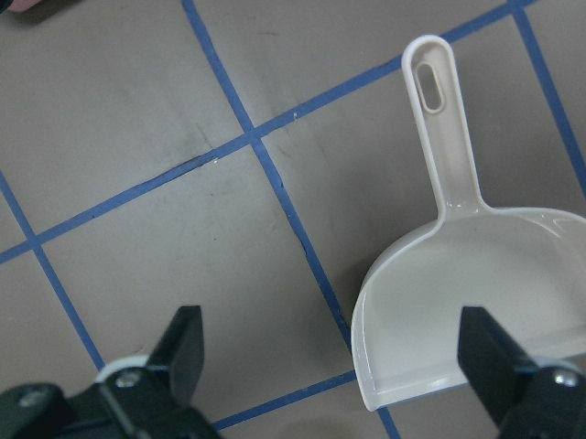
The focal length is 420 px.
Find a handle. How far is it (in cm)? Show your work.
Location: (430, 73)
Opposite edges: (422, 37), (463, 215)
Span in the image = sqrt((463 - 422)^2 + (215 - 37)^2) = 183 px
Real span ≈ 15.2 cm
Depth = focal length * real span / span in the image = 420 * 15.2 / 183 = 34.9 cm
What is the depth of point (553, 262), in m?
0.367
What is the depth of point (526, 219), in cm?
36.1
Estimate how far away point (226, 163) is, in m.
0.374
